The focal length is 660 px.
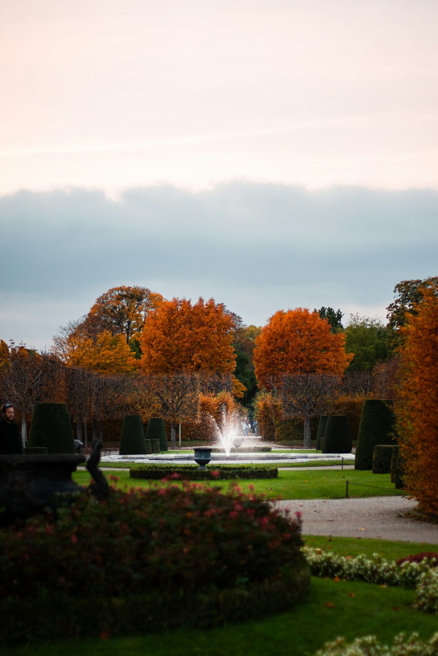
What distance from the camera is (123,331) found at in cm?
6494

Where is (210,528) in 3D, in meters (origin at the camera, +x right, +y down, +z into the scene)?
(-0.08, 1.90, 6.22)

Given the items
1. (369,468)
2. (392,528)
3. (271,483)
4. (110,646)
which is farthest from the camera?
(369,468)

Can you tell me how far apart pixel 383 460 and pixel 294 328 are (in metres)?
30.6

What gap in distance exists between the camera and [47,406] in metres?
23.0

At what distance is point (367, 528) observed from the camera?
1195 cm

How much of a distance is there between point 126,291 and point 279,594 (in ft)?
200

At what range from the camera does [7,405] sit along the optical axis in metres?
10.1

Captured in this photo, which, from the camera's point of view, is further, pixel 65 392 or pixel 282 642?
pixel 65 392

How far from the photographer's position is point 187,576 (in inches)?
225

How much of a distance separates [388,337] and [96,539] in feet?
133

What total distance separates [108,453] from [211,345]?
16.9 m

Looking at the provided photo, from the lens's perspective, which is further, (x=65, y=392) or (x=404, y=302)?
(x=404, y=302)

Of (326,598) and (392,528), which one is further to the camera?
(392,528)

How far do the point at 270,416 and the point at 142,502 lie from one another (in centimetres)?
3960

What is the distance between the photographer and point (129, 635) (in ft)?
18.2

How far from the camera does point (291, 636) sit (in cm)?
552

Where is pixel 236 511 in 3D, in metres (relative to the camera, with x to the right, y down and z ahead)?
(0.18, 1.82, 6.54)

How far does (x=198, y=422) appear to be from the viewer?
41.4 metres

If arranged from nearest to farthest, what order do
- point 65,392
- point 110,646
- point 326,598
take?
1. point 110,646
2. point 326,598
3. point 65,392

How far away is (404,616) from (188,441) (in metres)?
38.6

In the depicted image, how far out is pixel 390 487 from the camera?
58.4ft

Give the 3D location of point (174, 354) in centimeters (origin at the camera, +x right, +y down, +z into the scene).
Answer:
(-339, 197, 4984)
